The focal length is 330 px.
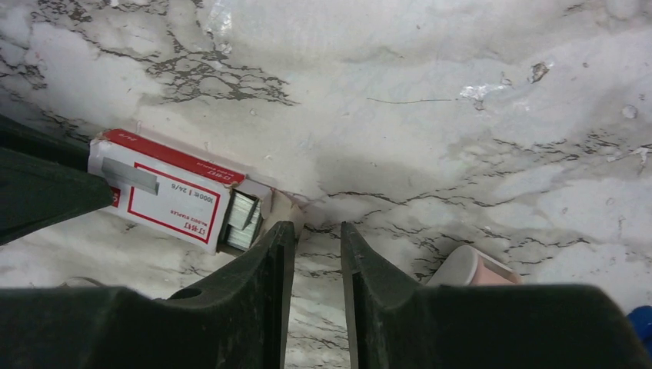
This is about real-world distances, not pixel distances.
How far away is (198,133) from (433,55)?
11.2 cm

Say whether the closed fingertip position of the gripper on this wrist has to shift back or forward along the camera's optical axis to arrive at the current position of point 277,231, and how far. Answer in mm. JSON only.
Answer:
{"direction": "back", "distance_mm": 24}

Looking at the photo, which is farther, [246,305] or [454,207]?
[454,207]

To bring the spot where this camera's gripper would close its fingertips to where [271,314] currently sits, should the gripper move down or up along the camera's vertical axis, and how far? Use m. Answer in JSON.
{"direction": "down", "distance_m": 0.017}

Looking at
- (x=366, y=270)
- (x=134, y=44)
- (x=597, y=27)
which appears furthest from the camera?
(x=134, y=44)

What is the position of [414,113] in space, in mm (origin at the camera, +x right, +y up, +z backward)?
(38, 32, -146)

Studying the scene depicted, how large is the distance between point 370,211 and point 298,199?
0.04 meters

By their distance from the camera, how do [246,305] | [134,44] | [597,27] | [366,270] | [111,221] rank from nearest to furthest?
[246,305] < [366,270] < [597,27] < [134,44] < [111,221]

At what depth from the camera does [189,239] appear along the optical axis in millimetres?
161

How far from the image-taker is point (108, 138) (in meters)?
0.15

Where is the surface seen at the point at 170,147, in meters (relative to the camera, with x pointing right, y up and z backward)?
(-0.078, 0.019, -0.163)

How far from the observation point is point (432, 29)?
0.13 metres

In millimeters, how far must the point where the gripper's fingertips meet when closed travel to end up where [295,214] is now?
22

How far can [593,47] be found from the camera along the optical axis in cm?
13.0

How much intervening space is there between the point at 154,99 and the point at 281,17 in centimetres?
7.1

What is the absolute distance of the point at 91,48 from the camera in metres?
0.15

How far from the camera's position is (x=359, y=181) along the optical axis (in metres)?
0.16

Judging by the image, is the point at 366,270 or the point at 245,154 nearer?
the point at 366,270

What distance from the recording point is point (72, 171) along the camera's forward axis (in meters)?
0.14

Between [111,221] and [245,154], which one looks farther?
[111,221]

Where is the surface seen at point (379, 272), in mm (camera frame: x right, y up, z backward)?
(13, -23, -87)

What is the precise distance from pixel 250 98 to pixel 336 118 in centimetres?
4.0

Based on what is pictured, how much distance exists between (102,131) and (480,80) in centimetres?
17.9

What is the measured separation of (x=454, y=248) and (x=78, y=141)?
197mm

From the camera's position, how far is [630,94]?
134 mm

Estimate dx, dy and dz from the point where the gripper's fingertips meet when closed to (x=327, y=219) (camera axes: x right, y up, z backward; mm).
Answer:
(5, 2, -17)

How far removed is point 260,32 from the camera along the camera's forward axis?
0.14 m
